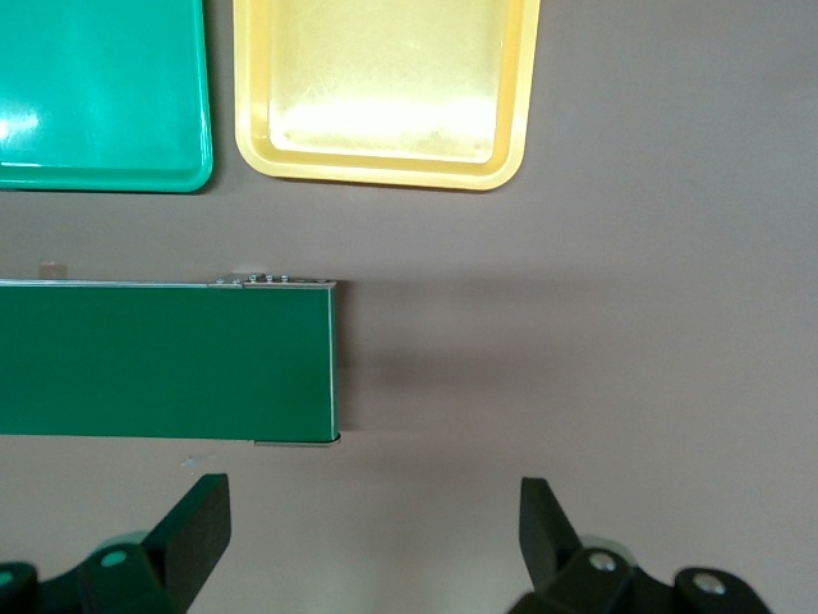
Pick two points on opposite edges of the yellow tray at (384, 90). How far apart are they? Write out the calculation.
Real span ≈ 26.6 cm
Opposite edges: (235, 95), (529, 95)
Span in the image = 529 − 235 = 294 px
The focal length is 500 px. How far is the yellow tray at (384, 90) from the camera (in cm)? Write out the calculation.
Depth = focal length × real span / span in the image = 500 × 26.6 / 294 = 45.2 cm
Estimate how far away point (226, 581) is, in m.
0.600
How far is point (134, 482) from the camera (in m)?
0.571
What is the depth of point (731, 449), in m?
0.541
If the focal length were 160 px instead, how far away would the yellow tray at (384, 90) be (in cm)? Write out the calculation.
Depth = focal length × real span / span in the image = 160 × 26.6 / 294 = 14.5 cm
